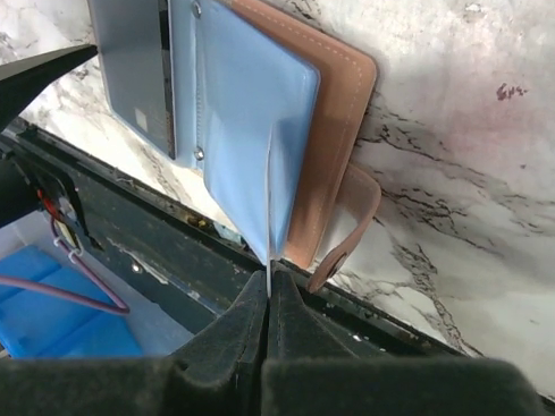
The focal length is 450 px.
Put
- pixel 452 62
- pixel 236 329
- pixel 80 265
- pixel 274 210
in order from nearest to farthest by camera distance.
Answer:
pixel 236 329, pixel 452 62, pixel 274 210, pixel 80 265

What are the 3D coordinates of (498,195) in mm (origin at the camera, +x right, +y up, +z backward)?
(65, 4, -128)

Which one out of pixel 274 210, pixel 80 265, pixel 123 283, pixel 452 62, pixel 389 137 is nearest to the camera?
pixel 452 62

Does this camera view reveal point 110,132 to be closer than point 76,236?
Yes

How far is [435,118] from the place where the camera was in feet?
0.426

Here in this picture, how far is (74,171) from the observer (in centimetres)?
39.8

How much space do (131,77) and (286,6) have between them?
0.098 m

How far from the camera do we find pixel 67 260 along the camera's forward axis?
1.953ft

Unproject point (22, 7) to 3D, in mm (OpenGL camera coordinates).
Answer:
(-163, 128, -291)

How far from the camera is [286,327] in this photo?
92mm

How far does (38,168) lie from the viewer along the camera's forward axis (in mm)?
438

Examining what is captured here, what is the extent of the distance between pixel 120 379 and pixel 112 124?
27.9cm

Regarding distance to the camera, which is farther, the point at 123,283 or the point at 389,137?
the point at 123,283

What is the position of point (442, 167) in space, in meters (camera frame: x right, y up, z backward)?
(0.051, 0.013, -0.136)

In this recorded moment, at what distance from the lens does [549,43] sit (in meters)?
0.100

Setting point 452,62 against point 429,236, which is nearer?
point 452,62

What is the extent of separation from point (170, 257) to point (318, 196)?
19.8cm

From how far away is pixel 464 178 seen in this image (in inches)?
5.23

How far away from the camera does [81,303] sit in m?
0.515

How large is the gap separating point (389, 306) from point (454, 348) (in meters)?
0.030

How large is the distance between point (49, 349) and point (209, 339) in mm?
479

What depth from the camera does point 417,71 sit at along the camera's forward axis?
0.415ft
